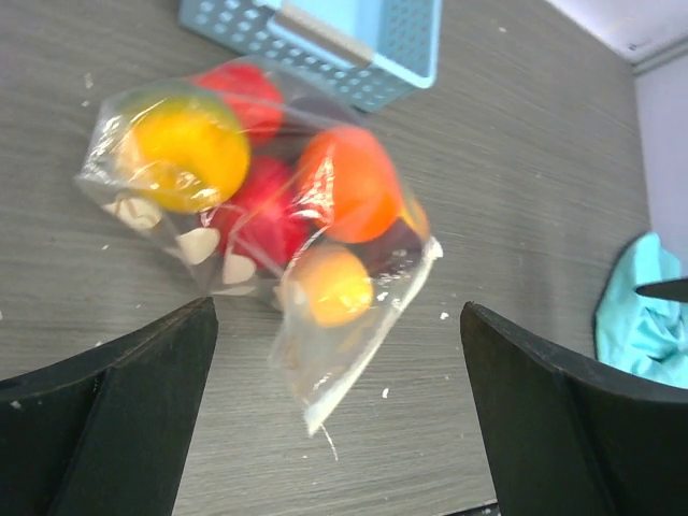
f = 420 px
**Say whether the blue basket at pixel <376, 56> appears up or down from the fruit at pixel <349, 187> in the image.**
Up

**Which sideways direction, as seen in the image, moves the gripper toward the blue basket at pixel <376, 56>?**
Right

